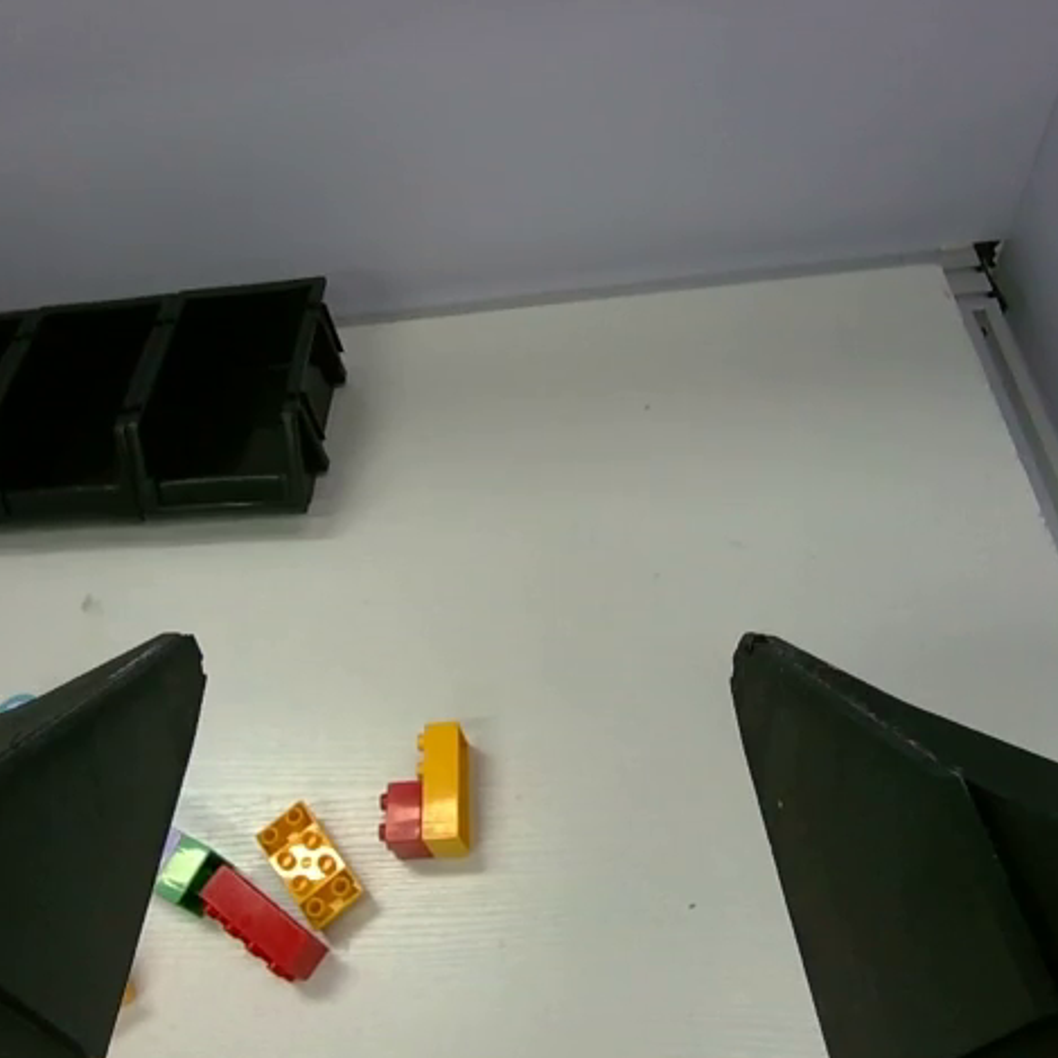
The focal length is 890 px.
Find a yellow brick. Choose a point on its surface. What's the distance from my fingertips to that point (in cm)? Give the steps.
Where the fingertips would meet: at (461, 653), depth ≈ 14.9 cm
Yellow brick: at (447, 824), depth ≈ 44.4 cm
Ahead = object depth - fingertip depth = 44.4 - 14.9 = 29.5 cm
Right of the fingertips ≈ -0.7 cm
Down from the fingertips ≈ 12.7 cm
Straight-line distance = √(ahead² + right² + down²) = √(29.5² + (-0.7)² + 12.7²) = 32.1 cm
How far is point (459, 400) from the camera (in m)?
0.660
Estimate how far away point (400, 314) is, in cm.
73.0
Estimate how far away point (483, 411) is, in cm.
64.9
